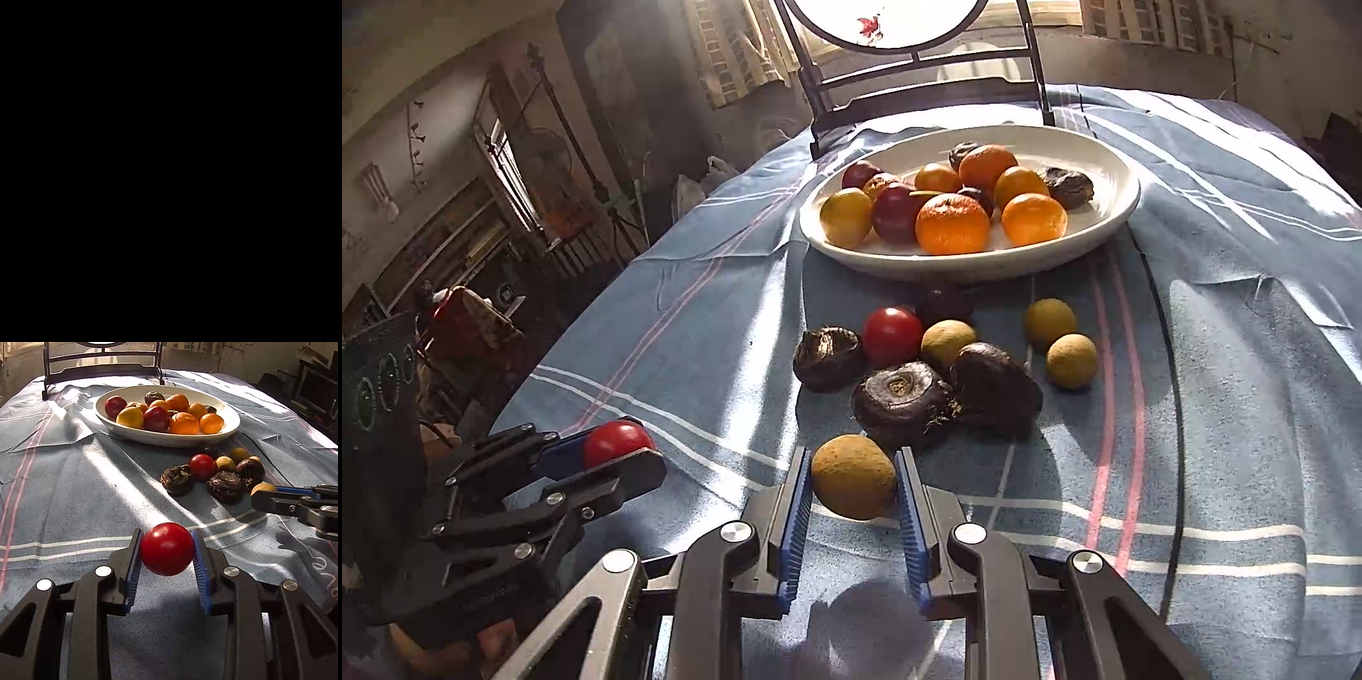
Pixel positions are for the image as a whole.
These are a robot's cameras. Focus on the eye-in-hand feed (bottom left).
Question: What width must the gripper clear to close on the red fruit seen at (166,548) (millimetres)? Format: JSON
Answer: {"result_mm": 30}

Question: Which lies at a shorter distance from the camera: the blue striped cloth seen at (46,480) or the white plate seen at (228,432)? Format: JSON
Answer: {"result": "blue striped cloth"}

